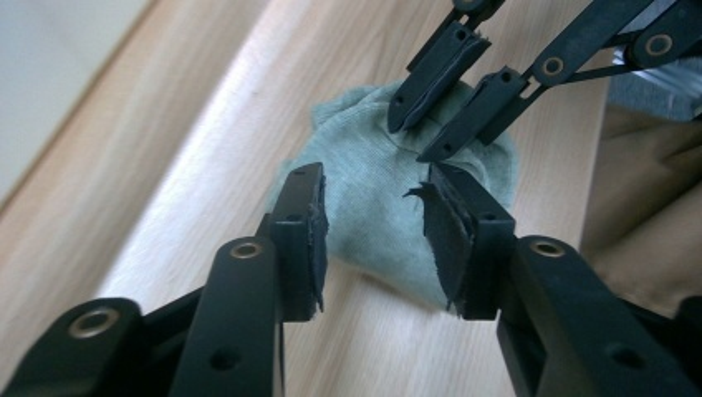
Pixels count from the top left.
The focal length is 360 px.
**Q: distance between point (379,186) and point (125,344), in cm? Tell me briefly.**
Around 8.8 cm.

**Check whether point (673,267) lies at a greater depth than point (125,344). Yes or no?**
Yes.

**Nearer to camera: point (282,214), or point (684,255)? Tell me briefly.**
It looks like point (282,214) is nearer.

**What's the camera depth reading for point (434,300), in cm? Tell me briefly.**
About 13.4 cm from the camera.

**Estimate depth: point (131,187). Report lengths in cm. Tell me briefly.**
13.8 cm or so.

